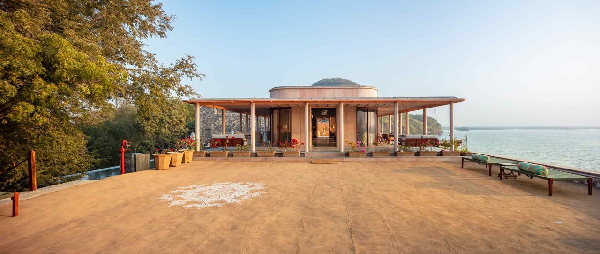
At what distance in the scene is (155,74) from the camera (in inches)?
430

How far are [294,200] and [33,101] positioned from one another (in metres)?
5.70

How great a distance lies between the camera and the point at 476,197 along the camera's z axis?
500 centimetres

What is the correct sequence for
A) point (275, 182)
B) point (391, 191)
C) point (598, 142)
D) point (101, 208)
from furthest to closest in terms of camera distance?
1. point (598, 142)
2. point (275, 182)
3. point (391, 191)
4. point (101, 208)

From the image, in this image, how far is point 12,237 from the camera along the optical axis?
3211mm

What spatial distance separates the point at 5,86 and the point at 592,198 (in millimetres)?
11609

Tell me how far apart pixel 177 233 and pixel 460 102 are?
41.4ft

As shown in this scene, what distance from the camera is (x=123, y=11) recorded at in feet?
29.7

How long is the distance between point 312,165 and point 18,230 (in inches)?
298

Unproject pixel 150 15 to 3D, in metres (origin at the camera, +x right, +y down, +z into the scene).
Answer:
(-6.28, -4.68, 9.97)

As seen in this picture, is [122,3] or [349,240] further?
[122,3]

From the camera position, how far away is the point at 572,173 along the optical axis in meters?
5.88

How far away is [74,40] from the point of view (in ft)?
20.7

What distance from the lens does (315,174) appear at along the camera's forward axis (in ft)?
25.1

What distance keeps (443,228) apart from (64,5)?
10328 mm

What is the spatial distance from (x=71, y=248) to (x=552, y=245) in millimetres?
5838

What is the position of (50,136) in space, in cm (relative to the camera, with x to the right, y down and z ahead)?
(-713, 27, 679)

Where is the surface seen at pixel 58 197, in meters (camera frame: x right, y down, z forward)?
(-5.20, 1.53, 5.12)

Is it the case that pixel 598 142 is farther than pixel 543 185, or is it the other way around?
pixel 598 142

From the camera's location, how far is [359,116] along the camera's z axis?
47.8 ft

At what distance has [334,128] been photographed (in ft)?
49.1

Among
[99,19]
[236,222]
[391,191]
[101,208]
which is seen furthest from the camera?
[99,19]

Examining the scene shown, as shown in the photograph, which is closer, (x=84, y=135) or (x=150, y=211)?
(x=150, y=211)
